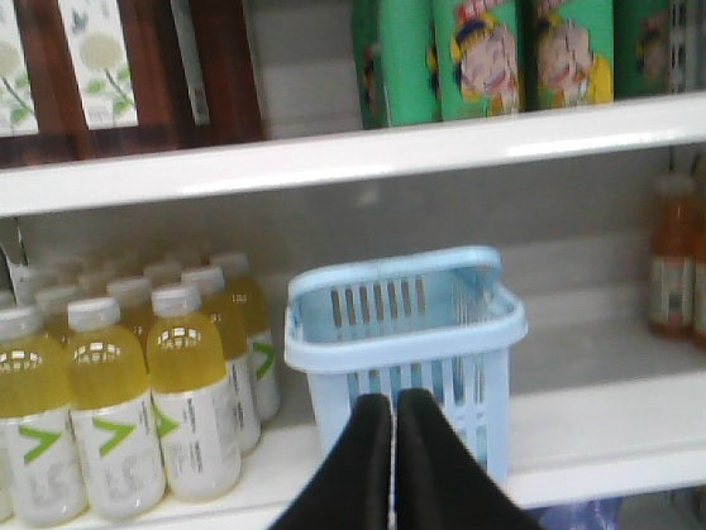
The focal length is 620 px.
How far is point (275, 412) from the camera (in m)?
0.695
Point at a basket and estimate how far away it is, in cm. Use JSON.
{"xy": [428, 321], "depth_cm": 71.4}
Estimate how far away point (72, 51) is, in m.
0.488
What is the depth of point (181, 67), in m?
0.630
